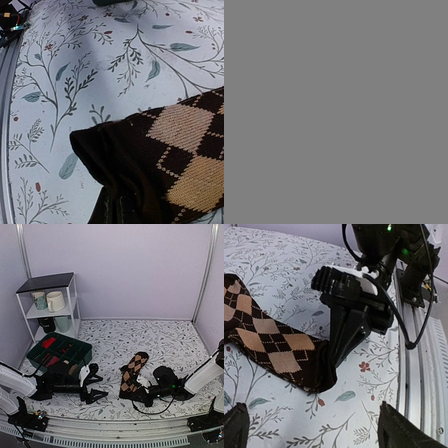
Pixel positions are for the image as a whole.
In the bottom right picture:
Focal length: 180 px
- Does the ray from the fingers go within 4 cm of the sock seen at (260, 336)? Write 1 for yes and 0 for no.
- 0
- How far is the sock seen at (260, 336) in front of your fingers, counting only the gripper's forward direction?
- about 15.5 cm
